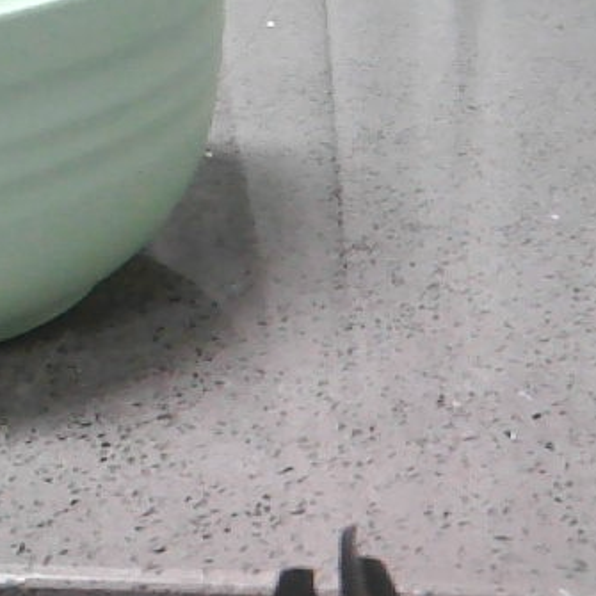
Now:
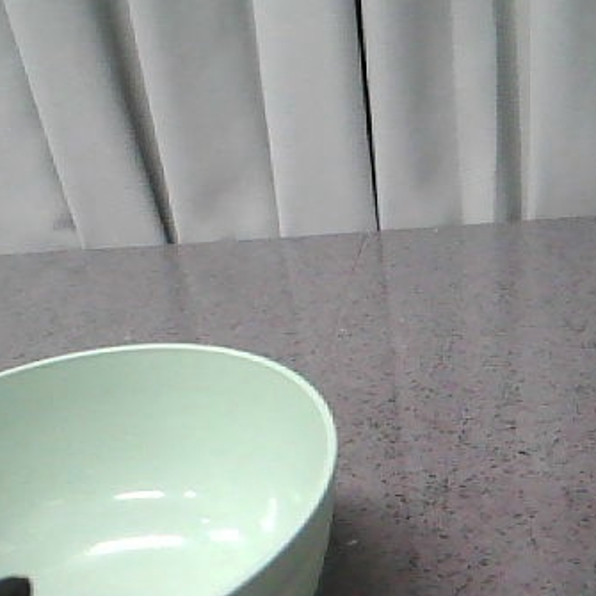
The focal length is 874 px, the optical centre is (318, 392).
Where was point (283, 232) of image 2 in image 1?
out of view
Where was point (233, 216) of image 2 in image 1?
out of view
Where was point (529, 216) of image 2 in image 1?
out of view
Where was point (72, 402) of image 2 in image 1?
out of view
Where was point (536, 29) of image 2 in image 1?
out of view
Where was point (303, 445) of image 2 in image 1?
out of view
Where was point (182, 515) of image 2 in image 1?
hidden
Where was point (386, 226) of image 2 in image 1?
out of view
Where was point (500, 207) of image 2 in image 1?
out of view
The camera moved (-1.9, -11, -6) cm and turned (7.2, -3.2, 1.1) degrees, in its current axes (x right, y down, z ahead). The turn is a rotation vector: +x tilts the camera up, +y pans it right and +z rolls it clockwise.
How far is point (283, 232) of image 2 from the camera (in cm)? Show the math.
Same point in image 1: out of view, so can't triangulate
Depth by eye: about 79.9 cm
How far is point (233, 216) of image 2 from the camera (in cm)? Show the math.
Same point in image 1: out of view, so can't triangulate
Depth by eye: about 80.3 cm
